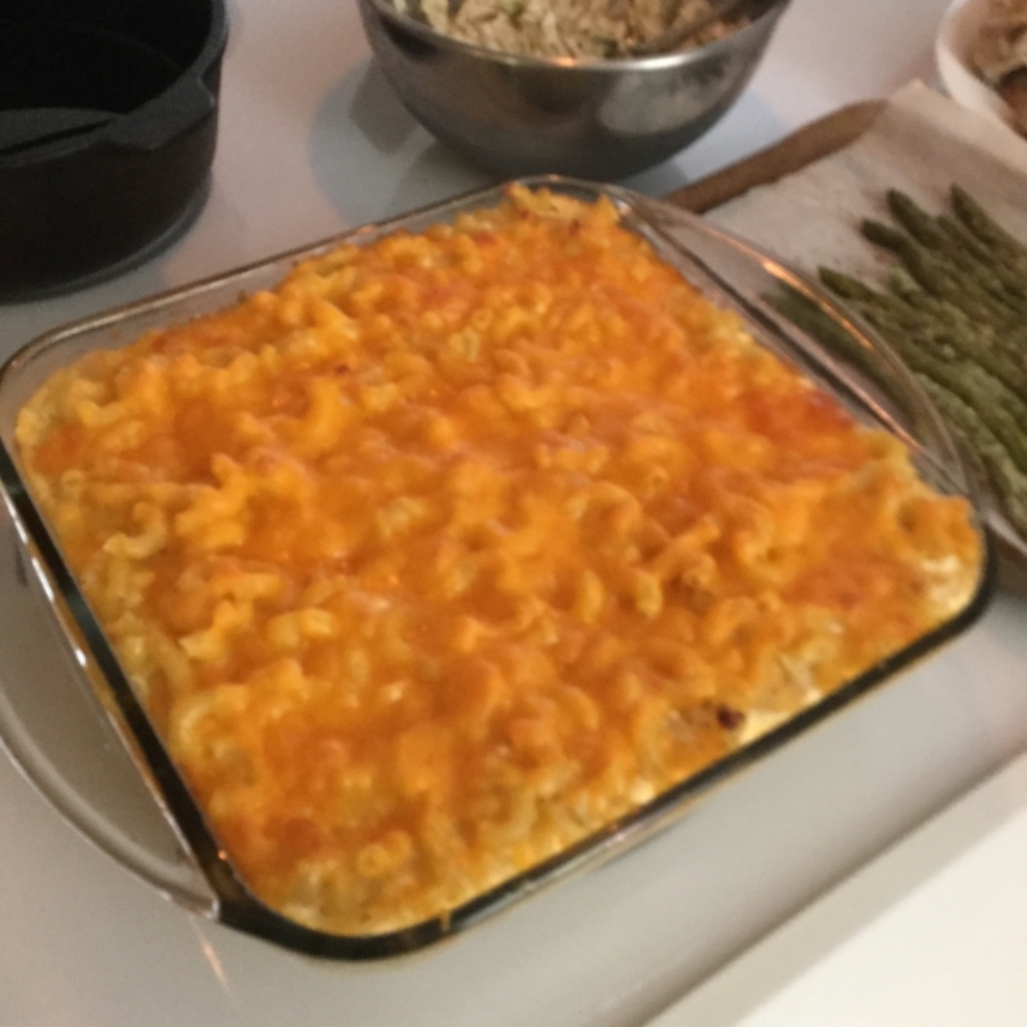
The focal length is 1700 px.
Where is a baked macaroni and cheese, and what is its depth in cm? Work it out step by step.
Pixel: (476, 550)
Endpoints: (79, 577), (969, 509)
Apparent span = sqrt((969 - 79)^2 + (577 - 509)^2) = 893 px
True span: about 22.5 cm
Distance from the camera = focal length * true span / apparent span = 1700 * 22.5 / 893 = 42.8 cm
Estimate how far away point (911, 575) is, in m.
0.44
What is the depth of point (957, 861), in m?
0.44
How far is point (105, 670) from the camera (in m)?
0.40
